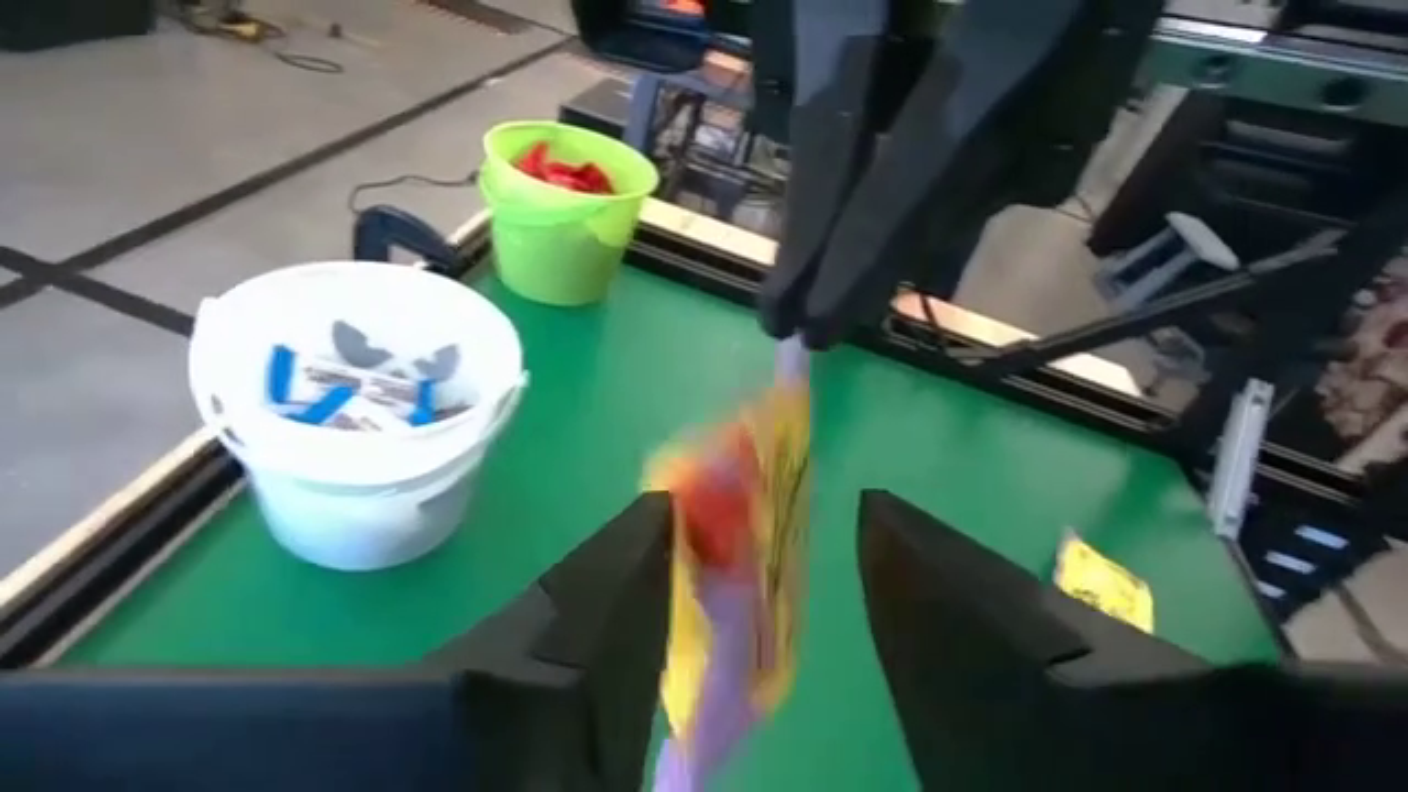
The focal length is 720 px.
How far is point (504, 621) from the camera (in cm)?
6.5
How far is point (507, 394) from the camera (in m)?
0.362
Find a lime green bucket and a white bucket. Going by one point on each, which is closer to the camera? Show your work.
Lime green bucket: pixel (568, 210), depth ~ 56.6 cm
White bucket: pixel (364, 408), depth ~ 39.3 cm
Depths: 39.3 < 56.6
Closer to the camera: white bucket
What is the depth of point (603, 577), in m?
0.075
